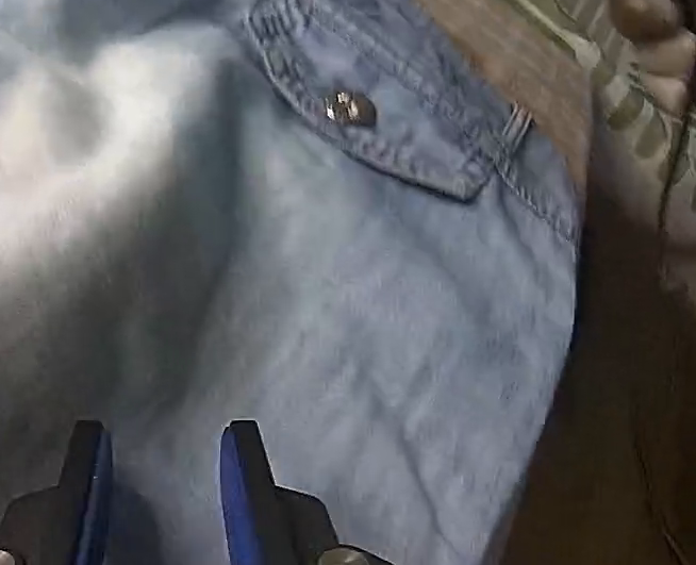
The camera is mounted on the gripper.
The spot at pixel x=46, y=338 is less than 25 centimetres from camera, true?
Yes.

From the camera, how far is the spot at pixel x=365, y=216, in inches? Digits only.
8

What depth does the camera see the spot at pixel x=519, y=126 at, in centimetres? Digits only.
30

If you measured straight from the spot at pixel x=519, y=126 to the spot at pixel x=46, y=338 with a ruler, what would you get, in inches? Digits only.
9

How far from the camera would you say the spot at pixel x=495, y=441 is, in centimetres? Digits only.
18

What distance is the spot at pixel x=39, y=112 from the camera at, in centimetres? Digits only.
16

